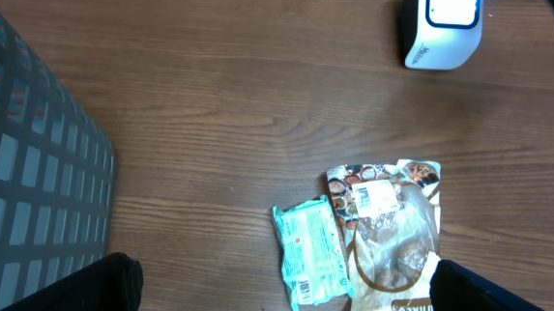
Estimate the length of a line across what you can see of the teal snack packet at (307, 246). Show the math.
Real size ≈ 11.4 cm
Edges: (297, 206), (323, 303)
Apparent size = √((323 - 297)² + (303 - 206)²) = 100 px
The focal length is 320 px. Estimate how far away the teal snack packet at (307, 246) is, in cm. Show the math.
Distance from the camera = focal length · real size / apparent size = 320 · 11.4 / 100 = 36.5 cm
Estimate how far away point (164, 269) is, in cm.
37.0
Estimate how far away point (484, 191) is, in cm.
42.4
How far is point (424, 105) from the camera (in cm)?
44.9
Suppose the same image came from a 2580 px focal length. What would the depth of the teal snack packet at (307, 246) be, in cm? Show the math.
Distance from the camera = focal length · real size / apparent size = 2580 · 11.4 / 100 = 294.1 cm
